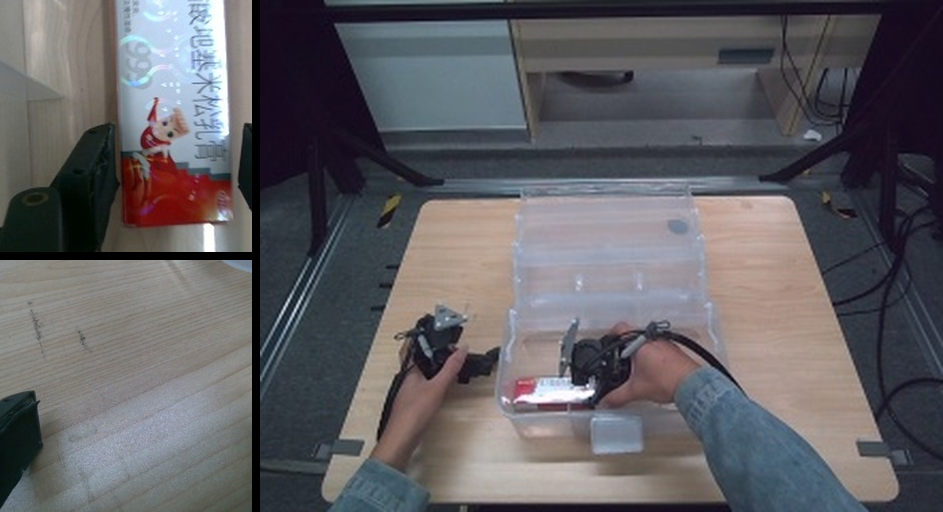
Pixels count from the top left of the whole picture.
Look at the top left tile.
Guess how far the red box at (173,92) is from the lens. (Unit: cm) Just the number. 10.3
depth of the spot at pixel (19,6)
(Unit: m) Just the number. 0.131
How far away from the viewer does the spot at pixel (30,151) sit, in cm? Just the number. 13.1
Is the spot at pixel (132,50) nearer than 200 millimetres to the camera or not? Yes.
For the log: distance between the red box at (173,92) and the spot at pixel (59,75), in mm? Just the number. 54
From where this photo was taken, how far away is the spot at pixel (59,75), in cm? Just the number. 13.0
